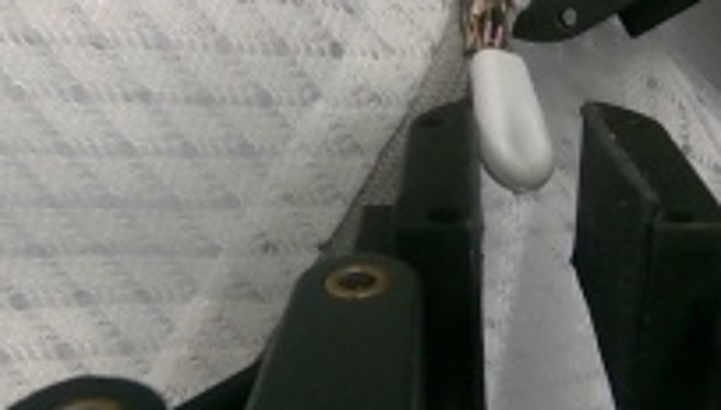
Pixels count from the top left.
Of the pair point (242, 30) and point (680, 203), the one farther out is point (242, 30).
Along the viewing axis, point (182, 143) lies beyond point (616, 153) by 4.8 cm.
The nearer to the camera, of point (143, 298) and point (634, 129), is point (634, 129).
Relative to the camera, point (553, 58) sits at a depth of 16.7 cm.
